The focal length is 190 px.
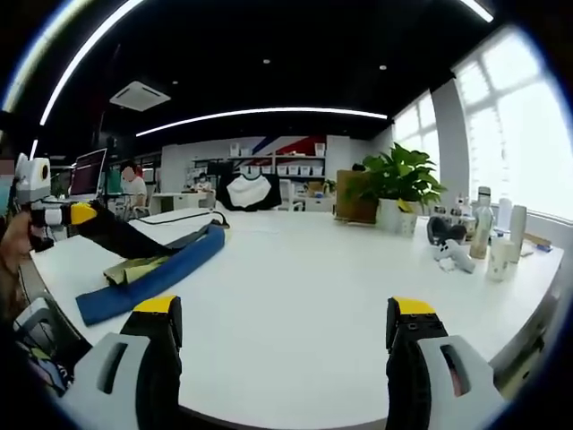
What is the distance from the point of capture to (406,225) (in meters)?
0.591

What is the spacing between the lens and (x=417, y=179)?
1.837 ft

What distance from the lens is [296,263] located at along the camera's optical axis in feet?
1.238

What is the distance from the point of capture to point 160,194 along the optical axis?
350.5 cm

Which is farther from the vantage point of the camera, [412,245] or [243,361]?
[412,245]

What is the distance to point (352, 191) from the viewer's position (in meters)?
0.868

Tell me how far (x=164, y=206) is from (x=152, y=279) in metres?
4.339

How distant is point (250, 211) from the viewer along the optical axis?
114.0cm

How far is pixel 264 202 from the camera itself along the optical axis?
1261 millimetres

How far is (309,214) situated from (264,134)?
16.151ft

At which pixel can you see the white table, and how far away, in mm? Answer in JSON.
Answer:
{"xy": [313, 286], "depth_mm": 285}

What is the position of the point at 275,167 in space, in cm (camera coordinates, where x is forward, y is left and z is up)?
(525.6, 26.0, 131.0)

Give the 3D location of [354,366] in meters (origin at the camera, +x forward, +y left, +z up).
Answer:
(0.121, -0.064, -0.139)

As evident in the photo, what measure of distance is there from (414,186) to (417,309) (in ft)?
2.248

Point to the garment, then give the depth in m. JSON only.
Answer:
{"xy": [157, 268], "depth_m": 0.255}

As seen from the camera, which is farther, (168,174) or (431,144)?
(168,174)

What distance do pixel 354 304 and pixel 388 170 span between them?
593mm

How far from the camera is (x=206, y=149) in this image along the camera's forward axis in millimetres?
5634

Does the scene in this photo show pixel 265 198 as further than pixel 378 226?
Yes
